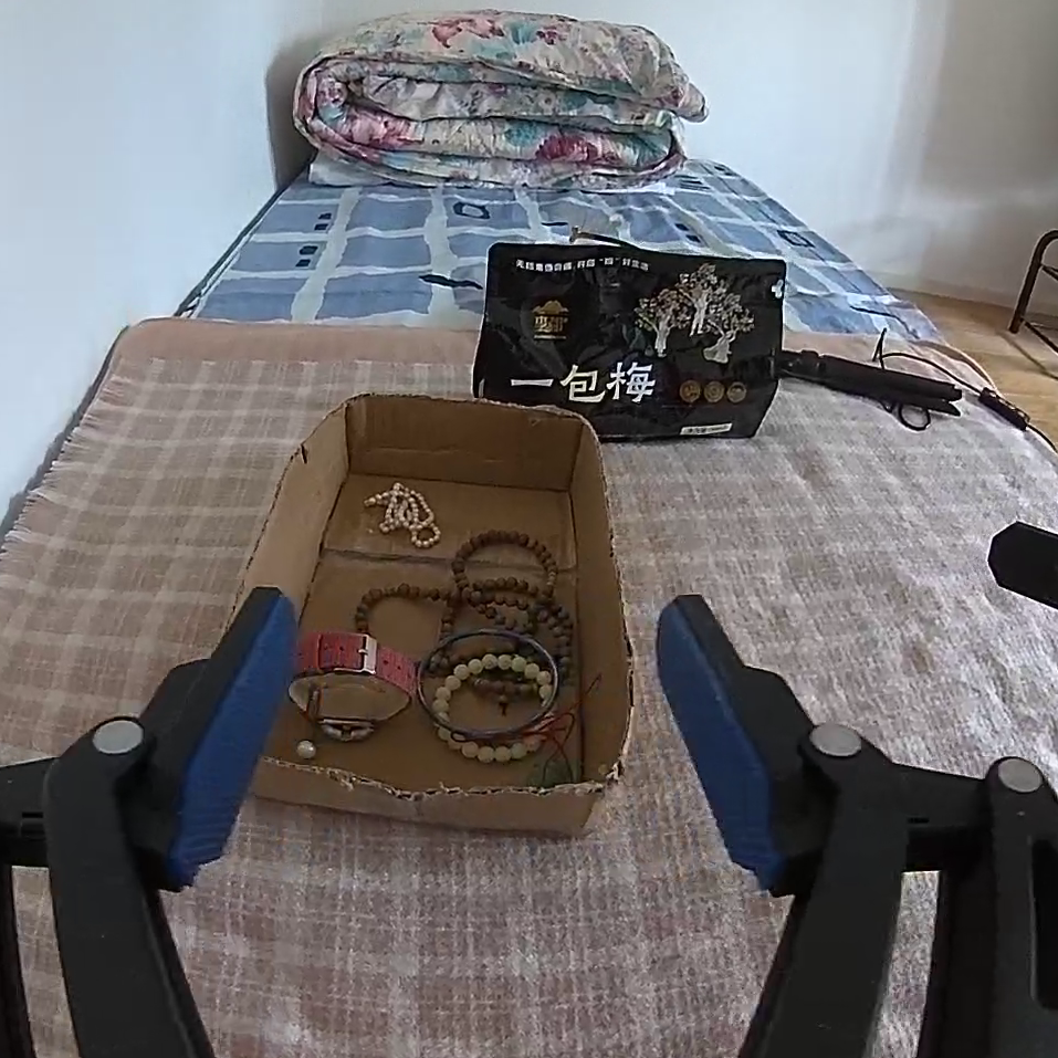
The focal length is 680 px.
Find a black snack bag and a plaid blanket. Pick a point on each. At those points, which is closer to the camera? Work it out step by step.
Black snack bag: pixel (642, 341), depth ≈ 49.1 cm
Plaid blanket: pixel (385, 980), depth ≈ 20.7 cm
Compare the depths: 20.7 < 49.1
Answer: plaid blanket
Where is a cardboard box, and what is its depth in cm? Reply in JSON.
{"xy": [489, 465], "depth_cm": 45.8}
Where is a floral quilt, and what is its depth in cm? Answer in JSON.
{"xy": [482, 96], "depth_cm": 110.5}
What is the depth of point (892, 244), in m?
1.75
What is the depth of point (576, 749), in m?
0.30
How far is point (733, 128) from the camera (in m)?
1.57
